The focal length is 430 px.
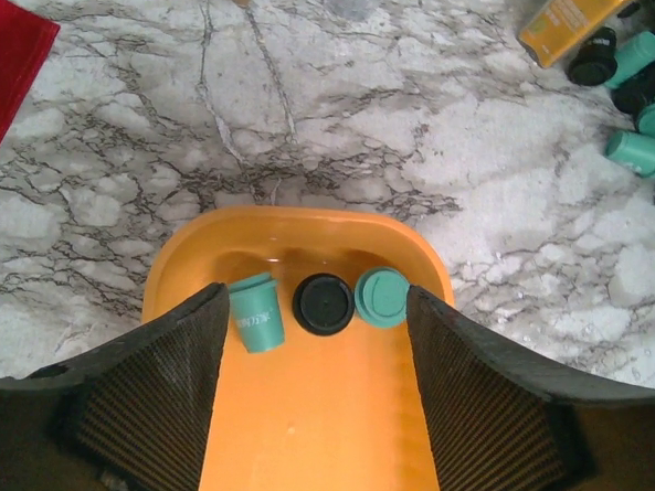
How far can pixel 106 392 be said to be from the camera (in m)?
0.068

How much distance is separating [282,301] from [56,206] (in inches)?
6.06

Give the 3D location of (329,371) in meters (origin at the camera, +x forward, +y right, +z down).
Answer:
(0.280, 0.001, 0.081)

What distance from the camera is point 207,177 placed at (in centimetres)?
29.3

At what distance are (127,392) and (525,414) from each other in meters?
0.064

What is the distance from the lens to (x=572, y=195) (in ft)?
1.179

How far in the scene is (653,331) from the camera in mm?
348

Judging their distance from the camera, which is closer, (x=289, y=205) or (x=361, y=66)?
(x=289, y=205)

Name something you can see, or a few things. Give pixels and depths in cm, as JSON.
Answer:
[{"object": "basket", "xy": [312, 427], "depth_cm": 27.0}]

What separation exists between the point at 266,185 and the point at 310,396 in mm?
143

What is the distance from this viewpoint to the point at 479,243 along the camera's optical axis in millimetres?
329

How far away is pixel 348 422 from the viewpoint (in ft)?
0.904

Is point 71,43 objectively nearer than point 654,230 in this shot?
Yes

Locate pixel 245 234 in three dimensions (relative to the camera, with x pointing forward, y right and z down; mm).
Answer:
(250, -47, -6)

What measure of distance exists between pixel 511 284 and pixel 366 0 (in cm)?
25.7

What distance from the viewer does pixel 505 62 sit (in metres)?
0.375

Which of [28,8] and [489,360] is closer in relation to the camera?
[489,360]

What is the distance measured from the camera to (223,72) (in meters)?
0.312
